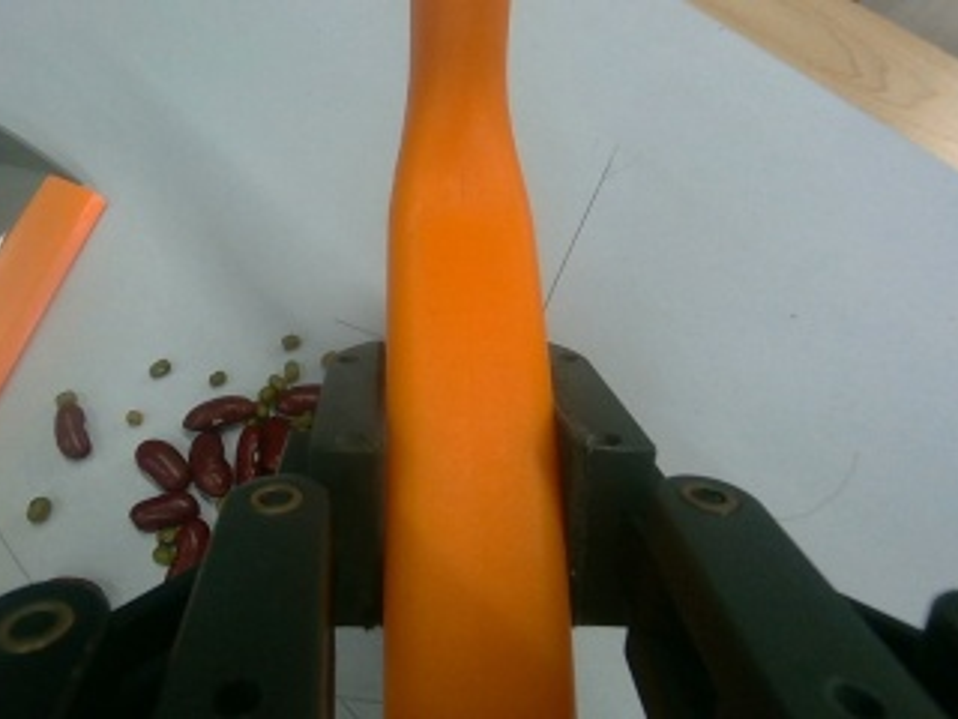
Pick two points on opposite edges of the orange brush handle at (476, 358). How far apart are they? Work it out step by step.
True span ≈ 2.2 cm
Endpoints: (387, 361), (546, 356)
Span in pixels = √((546 − 387)² + (361 − 356)²) = 159 px
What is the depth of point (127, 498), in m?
0.156
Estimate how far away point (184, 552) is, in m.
0.149
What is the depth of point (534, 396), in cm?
8.8
